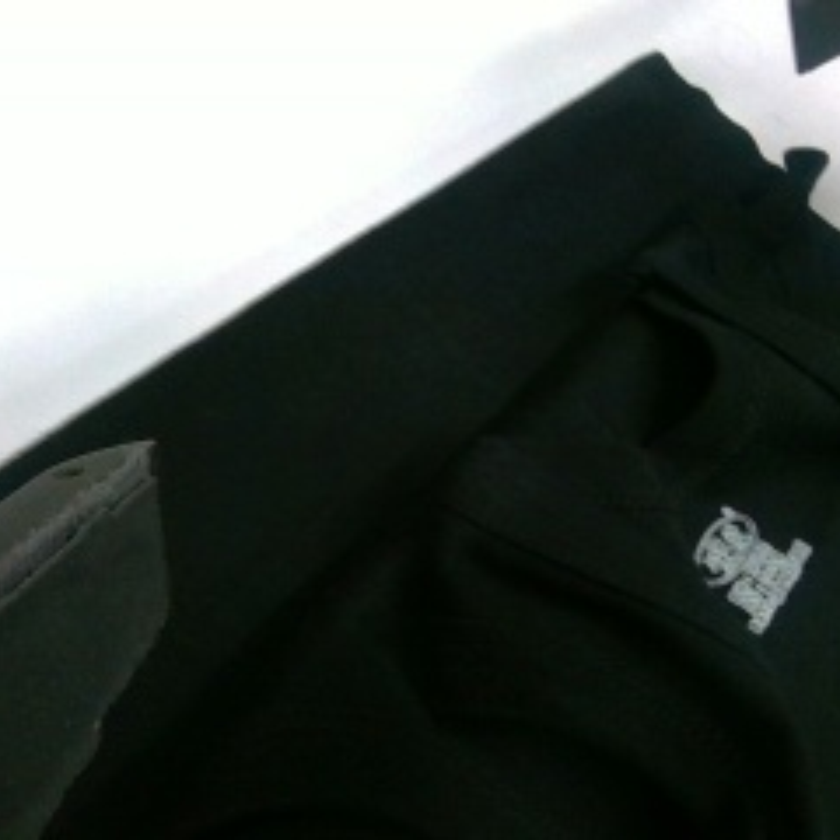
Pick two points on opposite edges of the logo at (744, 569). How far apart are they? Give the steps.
Actual size ≈ 2.8 cm
Edge pixels: (697, 546), (787, 591)
Apparent size = √((787 - 697)² + (591 - 546)²) = 101 px
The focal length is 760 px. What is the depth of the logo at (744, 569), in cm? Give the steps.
Depth = focal length · actual size / apparent size = 760 · 2.8 / 101 = 21.1 cm
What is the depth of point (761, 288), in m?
0.27
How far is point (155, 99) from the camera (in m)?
0.21
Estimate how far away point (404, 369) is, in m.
0.19
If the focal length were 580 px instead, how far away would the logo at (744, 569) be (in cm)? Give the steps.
Depth = focal length · actual size / apparent size = 580 · 2.8 / 101 = 16.1 cm
